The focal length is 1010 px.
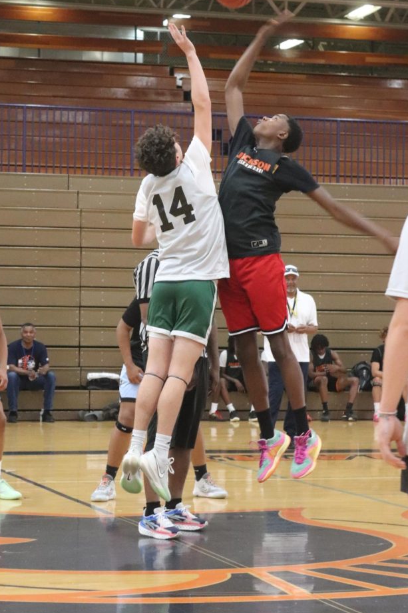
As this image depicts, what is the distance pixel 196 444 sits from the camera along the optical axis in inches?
274

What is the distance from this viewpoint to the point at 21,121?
1757 centimetres

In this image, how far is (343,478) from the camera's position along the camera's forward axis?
8.37 metres

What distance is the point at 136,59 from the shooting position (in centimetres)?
2051

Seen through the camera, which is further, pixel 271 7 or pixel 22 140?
pixel 271 7

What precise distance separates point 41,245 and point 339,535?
1070cm

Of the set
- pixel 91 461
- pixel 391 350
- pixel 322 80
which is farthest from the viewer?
pixel 322 80

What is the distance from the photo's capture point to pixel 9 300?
50.4 feet

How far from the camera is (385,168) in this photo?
725 inches

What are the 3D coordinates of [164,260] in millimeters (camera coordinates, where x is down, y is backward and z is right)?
(-248, -5378, -214)

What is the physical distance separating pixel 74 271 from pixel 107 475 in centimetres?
889

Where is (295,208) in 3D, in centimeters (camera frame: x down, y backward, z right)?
(-160, -1645, 150)

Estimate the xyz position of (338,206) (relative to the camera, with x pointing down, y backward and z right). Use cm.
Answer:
(-49, -492, 66)

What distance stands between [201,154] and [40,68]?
14.7 m

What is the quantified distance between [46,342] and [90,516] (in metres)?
9.22

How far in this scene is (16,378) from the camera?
1431cm

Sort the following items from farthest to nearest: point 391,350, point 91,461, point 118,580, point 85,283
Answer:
point 85,283
point 91,461
point 118,580
point 391,350

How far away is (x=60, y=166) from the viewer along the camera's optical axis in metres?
16.5

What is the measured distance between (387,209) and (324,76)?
487cm

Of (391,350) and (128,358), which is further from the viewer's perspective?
(128,358)

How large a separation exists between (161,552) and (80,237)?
10941 millimetres

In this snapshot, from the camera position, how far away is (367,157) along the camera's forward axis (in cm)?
1894
